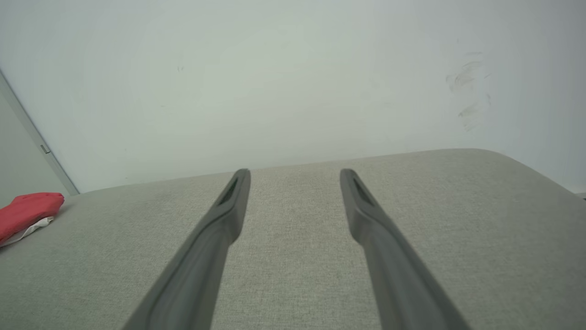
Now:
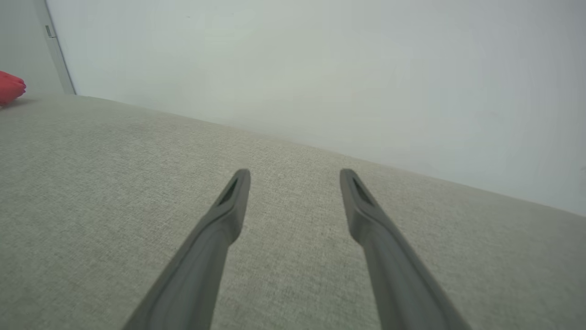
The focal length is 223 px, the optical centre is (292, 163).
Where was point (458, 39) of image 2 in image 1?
[343, 68]
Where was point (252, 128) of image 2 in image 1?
[234, 168]
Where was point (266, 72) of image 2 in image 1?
[230, 126]
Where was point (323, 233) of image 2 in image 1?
[289, 208]
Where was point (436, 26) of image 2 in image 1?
[328, 65]
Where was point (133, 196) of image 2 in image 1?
[187, 228]
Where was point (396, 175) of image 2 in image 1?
[329, 166]
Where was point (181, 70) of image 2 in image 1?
[167, 145]
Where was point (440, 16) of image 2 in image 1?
[327, 59]
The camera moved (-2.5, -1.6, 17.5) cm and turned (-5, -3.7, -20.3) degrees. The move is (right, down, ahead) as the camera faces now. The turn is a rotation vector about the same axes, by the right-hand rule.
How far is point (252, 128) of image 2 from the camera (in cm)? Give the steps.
Match in image 1: (234, 168)
Lens distortion: small
With the camera's turn undone = (234, 168) rotated by (5, 3.7, 20.3) degrees = (254, 131)
Disparity in y = 131 - 128 = 3 px, too small to triangulate
Depth ≈ 56.6 cm
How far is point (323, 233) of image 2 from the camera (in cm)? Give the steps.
Match in image 1: (289, 208)
Lens distortion: small
With the camera's turn undone = (289, 208) rotated by (5, 3.7, 20.3) degrees = (291, 187)
Disparity in y = 187 - 233 = -46 px
Pixels from centre = 187 - 163 = 24 px
Depth = (focal length × move down - pixels from centre × move ahead) / disparity = (223 × (-1.6) - 24 × 17.5) / (-46) = (-356.8 - 420) / (-46) = -776.8 / (-46) = 16.9 cm
